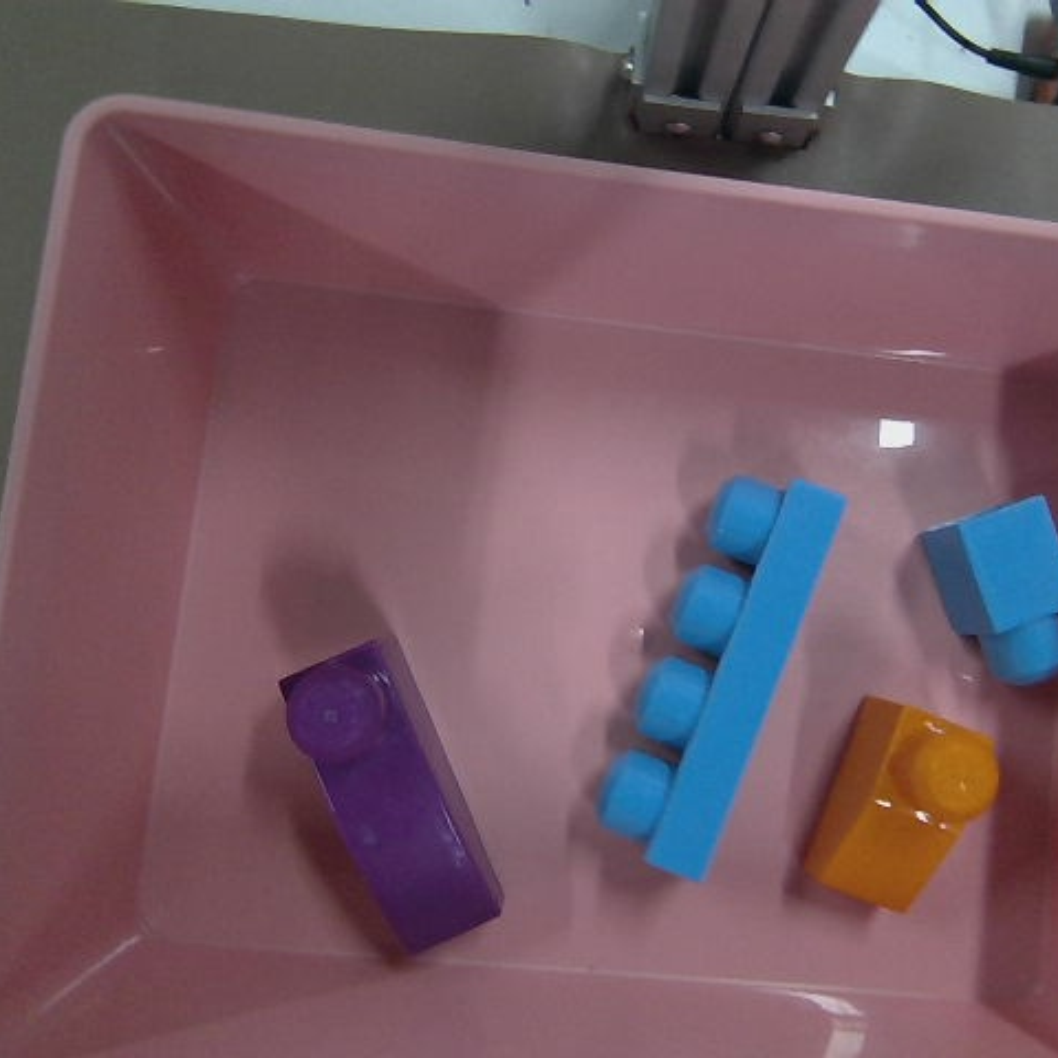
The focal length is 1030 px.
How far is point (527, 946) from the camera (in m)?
0.339
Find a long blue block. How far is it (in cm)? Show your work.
Position in the image: (772, 530)
Opposite edges: (646, 856), (784, 489)
Span in pixels = sqrt((784 - 646)^2 + (856 - 489)^2) = 392 px
Real span ≈ 12.4 cm
Distance = focal length * real span / span in pixels = 1030 * 12.4 / 392 = 32.6 cm
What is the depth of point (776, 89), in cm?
34.0
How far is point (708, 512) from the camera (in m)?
0.357
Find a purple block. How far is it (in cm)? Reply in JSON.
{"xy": [355, 715], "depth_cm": 28.5}
